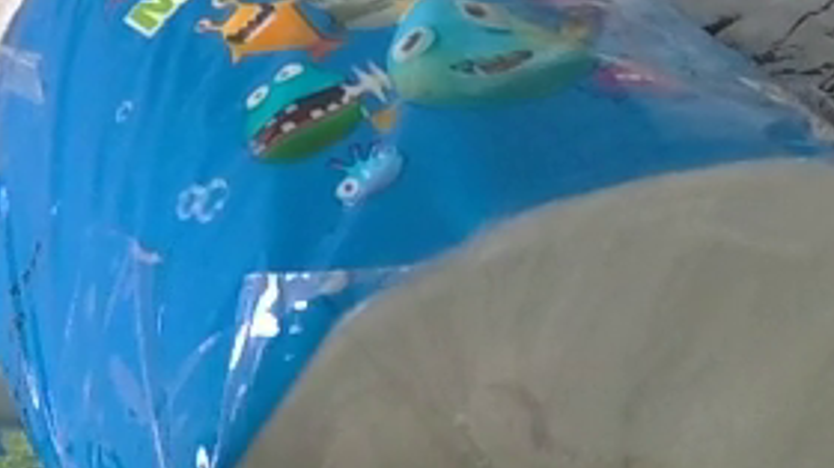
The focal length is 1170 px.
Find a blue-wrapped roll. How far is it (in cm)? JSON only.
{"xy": [388, 242], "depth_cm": 10.6}
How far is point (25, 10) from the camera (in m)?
0.157
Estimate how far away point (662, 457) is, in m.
0.139
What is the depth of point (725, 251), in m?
0.119
